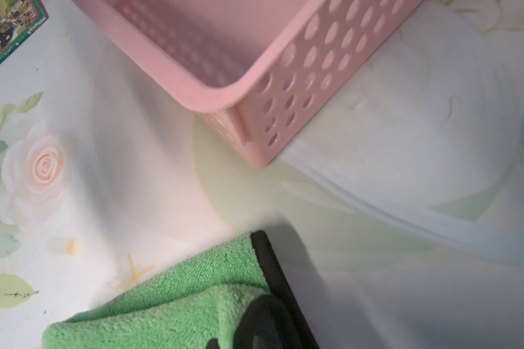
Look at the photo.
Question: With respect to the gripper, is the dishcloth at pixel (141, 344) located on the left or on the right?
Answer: Left.

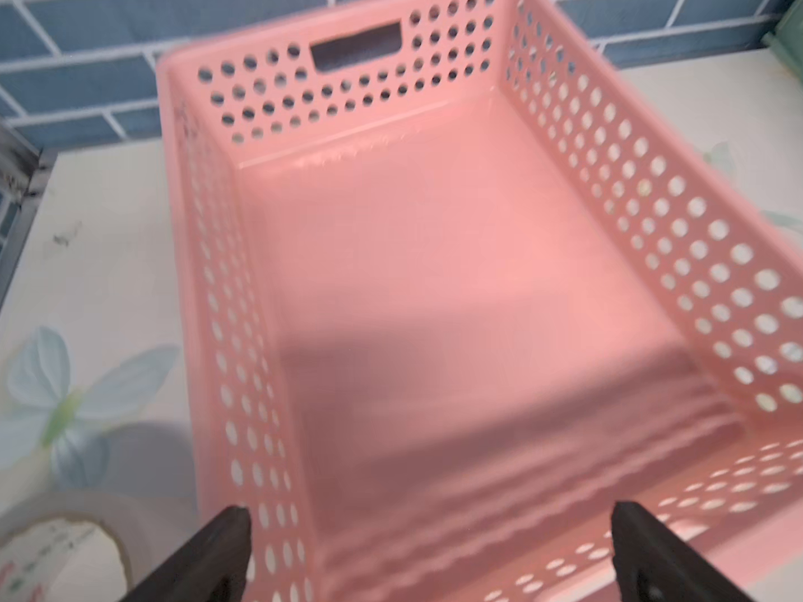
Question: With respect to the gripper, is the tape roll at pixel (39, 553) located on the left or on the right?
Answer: Left.

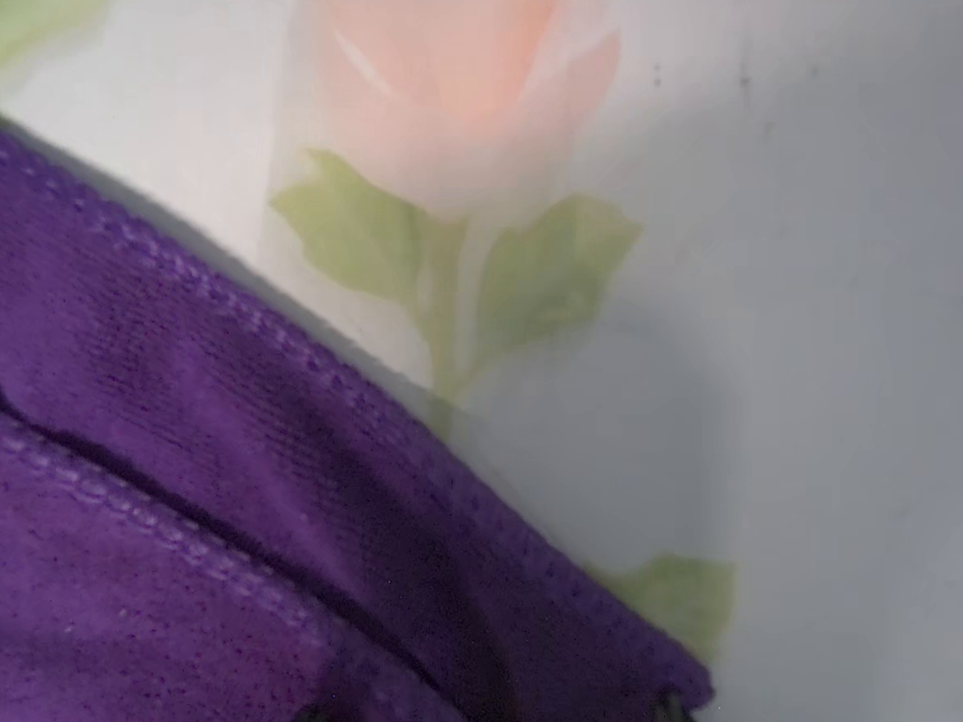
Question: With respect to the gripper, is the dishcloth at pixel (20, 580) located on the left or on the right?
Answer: Left.

